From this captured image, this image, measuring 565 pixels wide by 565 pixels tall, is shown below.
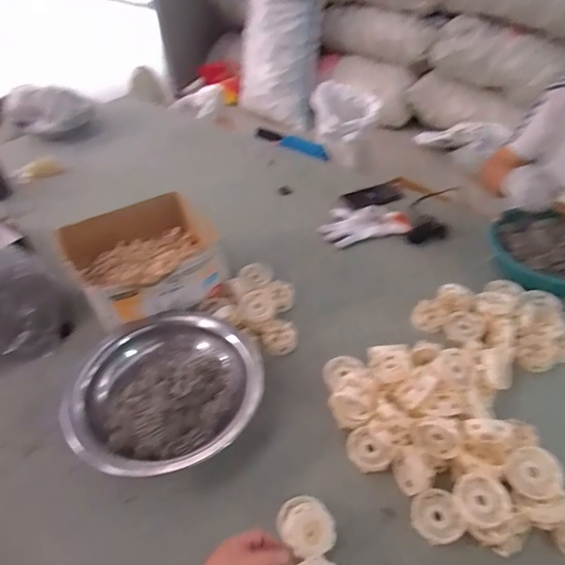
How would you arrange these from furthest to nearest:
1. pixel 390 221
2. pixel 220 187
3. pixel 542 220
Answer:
pixel 220 187 > pixel 390 221 > pixel 542 220

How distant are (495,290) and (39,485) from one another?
0.900 meters

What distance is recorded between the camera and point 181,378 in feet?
2.488

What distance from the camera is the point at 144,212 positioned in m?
0.996

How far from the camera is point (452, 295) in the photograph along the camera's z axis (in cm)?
89.4

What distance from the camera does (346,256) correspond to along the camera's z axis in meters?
1.095

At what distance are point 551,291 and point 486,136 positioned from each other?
77.40 inches

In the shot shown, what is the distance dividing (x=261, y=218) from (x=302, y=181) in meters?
0.192

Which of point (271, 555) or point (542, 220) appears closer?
point (271, 555)

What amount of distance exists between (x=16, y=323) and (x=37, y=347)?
0.200ft

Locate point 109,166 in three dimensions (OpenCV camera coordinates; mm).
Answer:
(-538, -362, 1420)

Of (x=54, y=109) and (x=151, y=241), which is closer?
(x=151, y=241)

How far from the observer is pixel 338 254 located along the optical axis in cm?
109.9

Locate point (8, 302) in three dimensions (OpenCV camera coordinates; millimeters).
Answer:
(-504, 36, 840)

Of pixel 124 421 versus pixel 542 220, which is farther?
pixel 542 220

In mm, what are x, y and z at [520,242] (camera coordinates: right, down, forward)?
(518, -87, 965)

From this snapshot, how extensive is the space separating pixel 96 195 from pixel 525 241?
3.817ft

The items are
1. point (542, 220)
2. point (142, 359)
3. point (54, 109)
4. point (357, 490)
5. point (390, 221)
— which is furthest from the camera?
point (54, 109)

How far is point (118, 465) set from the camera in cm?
65.6

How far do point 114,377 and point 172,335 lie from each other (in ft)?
0.405

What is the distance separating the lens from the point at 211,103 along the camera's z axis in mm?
1901

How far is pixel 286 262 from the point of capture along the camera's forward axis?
111.1 centimetres

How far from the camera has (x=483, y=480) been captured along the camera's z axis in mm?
619
